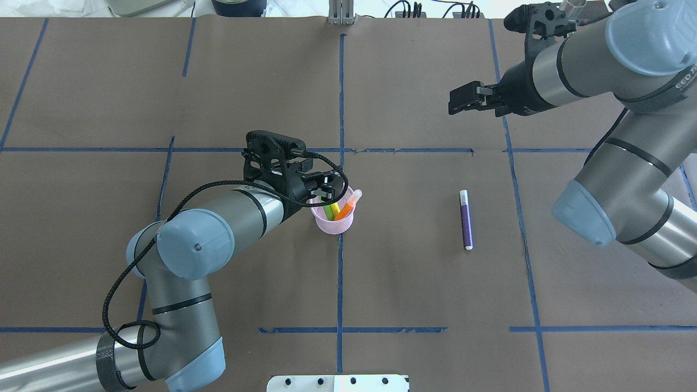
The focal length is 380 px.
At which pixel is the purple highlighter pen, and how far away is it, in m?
(467, 224), 0.828 m
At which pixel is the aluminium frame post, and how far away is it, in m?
(341, 12), 0.993 m
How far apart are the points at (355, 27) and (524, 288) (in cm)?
77.0
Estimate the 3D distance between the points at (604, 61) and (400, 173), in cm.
52.3
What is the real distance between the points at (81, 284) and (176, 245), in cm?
52.5
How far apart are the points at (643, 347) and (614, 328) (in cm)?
6.5
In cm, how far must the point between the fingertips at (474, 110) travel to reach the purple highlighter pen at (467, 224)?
27.6
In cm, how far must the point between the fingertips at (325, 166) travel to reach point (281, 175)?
18.1
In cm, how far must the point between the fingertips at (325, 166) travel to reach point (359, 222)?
18.7
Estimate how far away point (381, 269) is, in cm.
79.6
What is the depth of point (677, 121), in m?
0.394
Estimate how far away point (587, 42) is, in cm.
39.8
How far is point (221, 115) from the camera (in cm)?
93.2
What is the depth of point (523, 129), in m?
0.928
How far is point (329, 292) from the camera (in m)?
0.784
